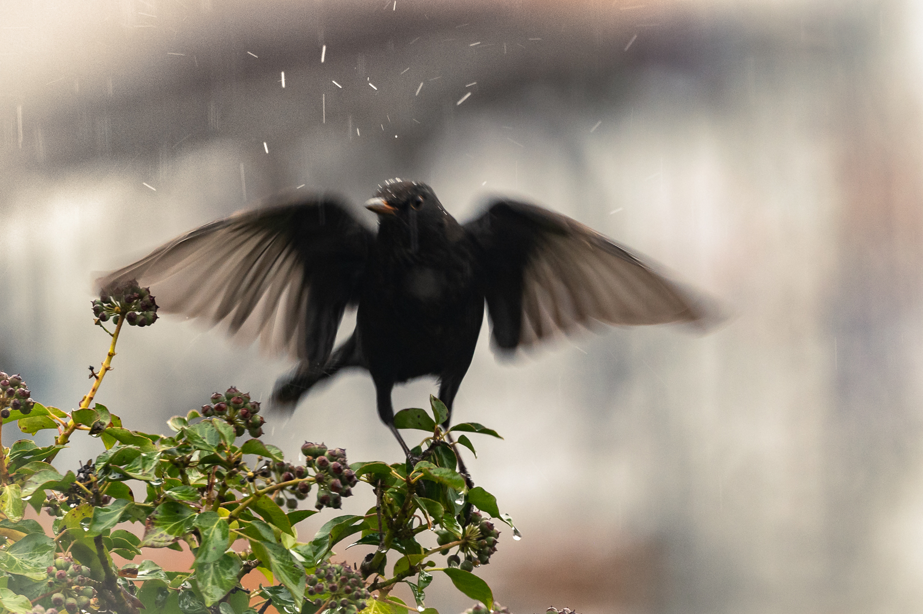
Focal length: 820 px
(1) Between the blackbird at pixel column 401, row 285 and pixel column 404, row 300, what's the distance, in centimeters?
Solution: 0.8
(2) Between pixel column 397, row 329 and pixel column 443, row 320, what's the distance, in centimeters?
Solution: 2.5
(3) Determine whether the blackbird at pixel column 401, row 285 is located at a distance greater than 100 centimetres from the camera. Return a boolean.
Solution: false
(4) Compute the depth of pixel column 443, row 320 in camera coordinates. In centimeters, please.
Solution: 42.3
